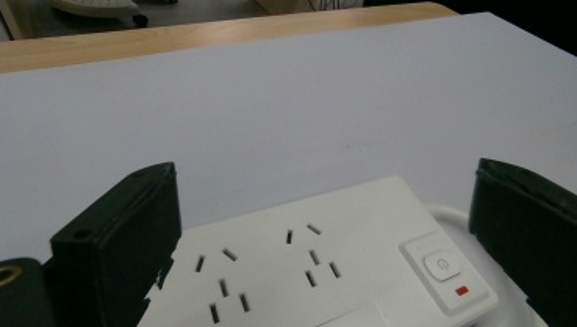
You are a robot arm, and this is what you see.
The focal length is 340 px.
Would the white power strip at (310, 282) be more than 2.6 in from the camera in this shot? Answer in JSON. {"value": true}
In the actual world, the point at (250, 257) is how far from the white power strip at (310, 282)? Measure in inches. Answer in JSON. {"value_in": 1.2}
Depth-wise, the point at (83, 141) or the point at (235, 307): which comes first? Answer in JSON. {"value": "point at (235, 307)"}
Tell me how far into the scene the point at (458, 66) sits, measured from the camera. Measure in inches. Answer in JSON. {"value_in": 15.3}
